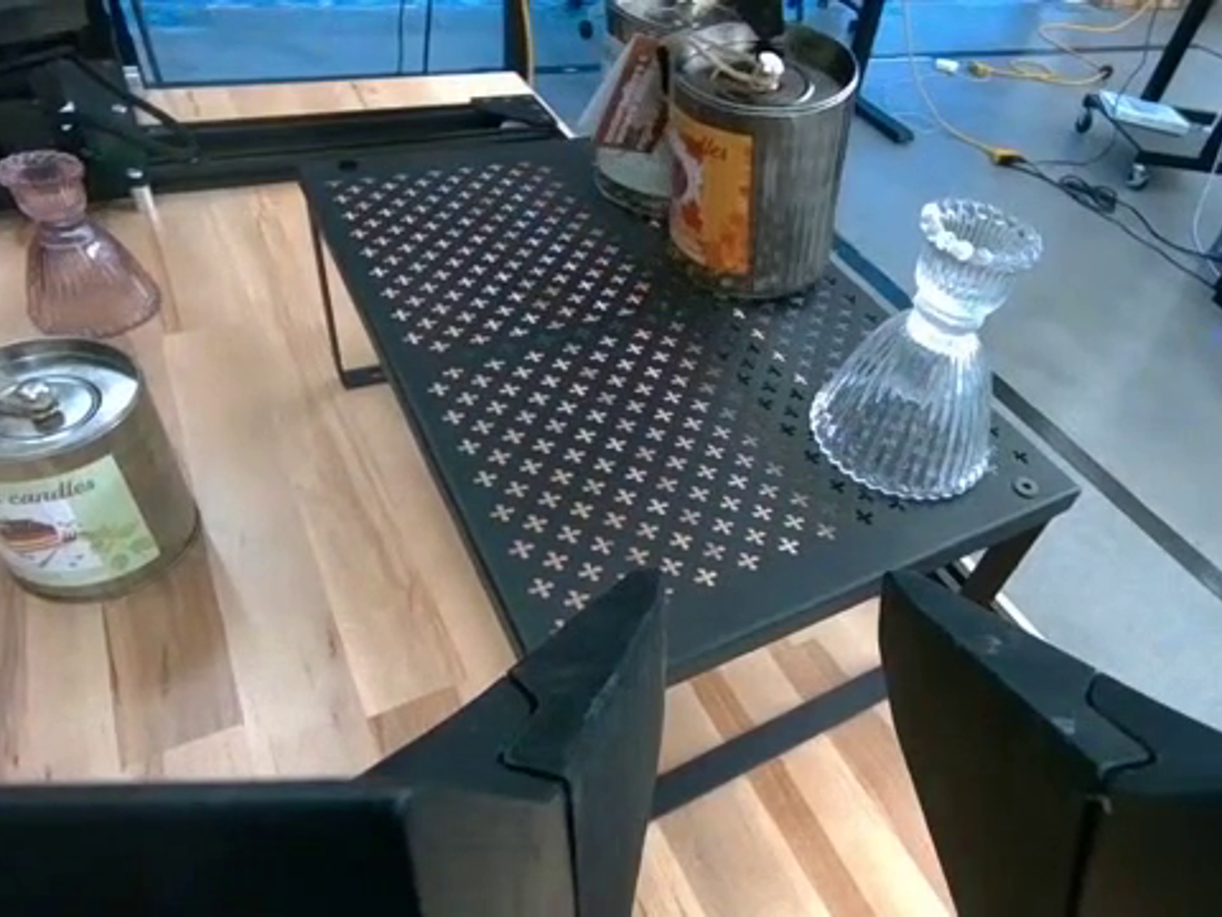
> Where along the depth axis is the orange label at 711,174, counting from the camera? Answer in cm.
33.0cm
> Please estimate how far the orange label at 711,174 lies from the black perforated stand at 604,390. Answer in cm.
9.9cm
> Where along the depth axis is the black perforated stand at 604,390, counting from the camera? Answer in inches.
12.2in
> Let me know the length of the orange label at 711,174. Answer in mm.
58mm
